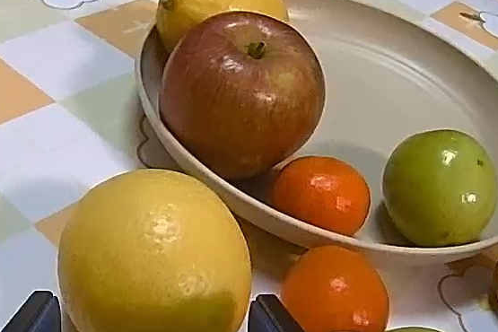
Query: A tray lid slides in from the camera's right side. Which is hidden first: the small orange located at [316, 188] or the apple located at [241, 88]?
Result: the small orange
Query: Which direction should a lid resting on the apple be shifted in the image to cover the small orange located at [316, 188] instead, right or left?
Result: right
